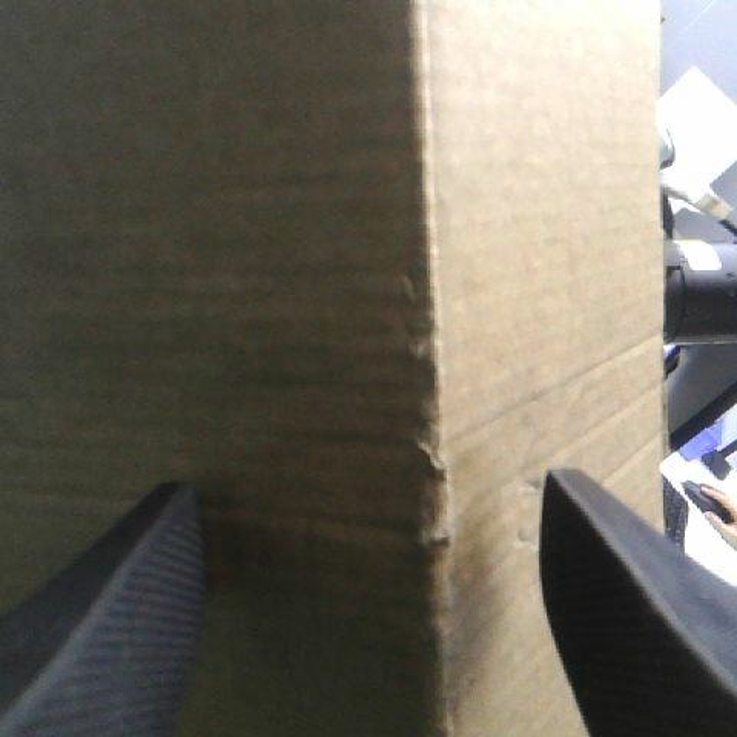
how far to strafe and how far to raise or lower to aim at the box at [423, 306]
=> right by 0.2 inches, up by 1.6 inches
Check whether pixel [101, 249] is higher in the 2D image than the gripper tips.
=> yes
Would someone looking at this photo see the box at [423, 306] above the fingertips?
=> yes
